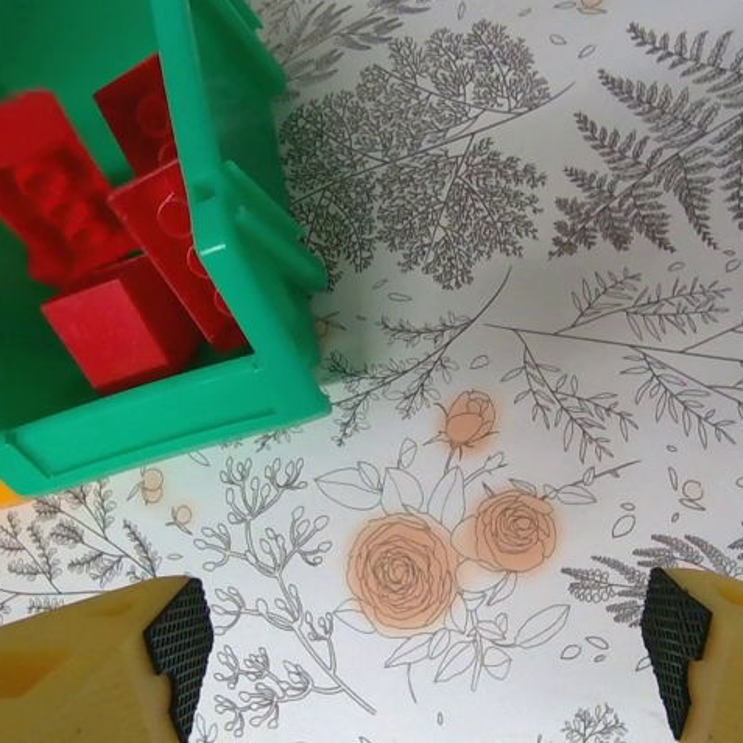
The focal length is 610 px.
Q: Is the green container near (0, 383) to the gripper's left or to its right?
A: Left
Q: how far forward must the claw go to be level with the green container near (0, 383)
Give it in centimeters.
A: 11.5 centimeters
